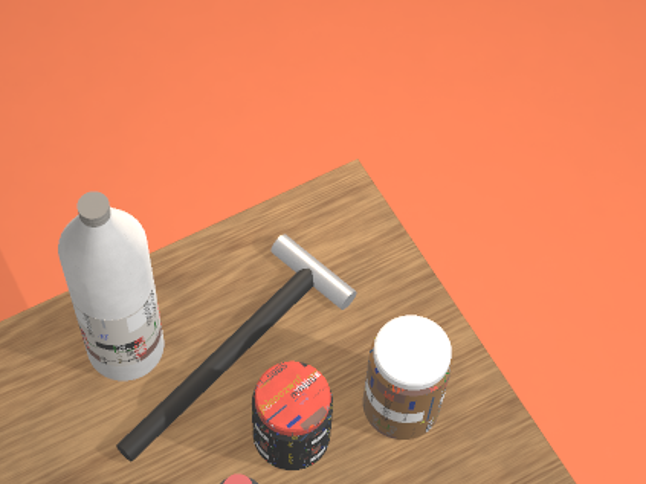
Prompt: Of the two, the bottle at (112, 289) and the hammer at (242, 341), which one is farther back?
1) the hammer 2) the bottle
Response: 1

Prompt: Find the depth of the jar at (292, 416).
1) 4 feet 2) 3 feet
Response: 1

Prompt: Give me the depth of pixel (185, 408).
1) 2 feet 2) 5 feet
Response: 2

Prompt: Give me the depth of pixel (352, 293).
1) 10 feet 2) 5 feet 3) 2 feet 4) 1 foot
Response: 2

